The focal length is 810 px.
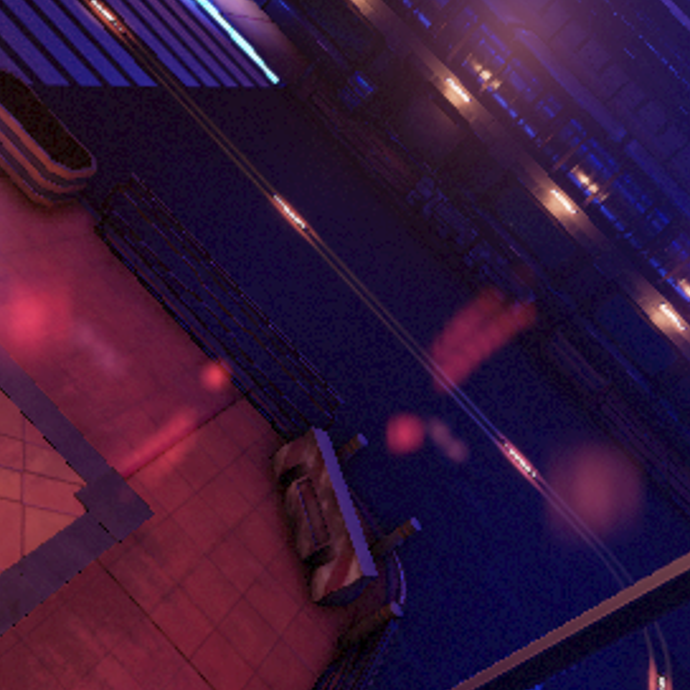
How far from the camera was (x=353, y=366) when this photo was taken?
54.9 ft

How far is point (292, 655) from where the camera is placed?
1001 centimetres

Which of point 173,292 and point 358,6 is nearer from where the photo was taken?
point 173,292

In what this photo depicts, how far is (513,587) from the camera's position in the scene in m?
15.3

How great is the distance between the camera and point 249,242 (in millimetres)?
17227

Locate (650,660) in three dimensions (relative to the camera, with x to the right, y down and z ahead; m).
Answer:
(6.40, 6.73, 17.13)

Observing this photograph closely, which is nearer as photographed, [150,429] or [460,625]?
[150,429]

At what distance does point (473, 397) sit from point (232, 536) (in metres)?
10.4

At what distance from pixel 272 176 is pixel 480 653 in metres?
12.4

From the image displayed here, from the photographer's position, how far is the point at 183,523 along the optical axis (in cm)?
1024

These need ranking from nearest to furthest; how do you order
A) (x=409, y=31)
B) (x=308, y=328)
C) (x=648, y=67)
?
(x=308, y=328) → (x=648, y=67) → (x=409, y=31)

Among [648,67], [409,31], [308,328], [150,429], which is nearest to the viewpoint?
[150,429]

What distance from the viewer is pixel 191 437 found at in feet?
37.6

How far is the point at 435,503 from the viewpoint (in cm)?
1533

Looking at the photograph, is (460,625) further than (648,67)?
No

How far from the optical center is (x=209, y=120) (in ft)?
65.7

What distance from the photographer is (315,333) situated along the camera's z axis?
1655 centimetres

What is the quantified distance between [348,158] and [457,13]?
6273 millimetres

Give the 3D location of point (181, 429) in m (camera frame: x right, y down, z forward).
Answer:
(-2.37, 1.25, 11.42)

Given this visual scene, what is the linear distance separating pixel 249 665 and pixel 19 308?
5.61m

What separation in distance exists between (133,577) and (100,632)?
890 millimetres

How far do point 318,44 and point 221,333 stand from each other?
701 inches

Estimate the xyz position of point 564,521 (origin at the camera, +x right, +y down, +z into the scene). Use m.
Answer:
(4.99, 4.13, 18.79)
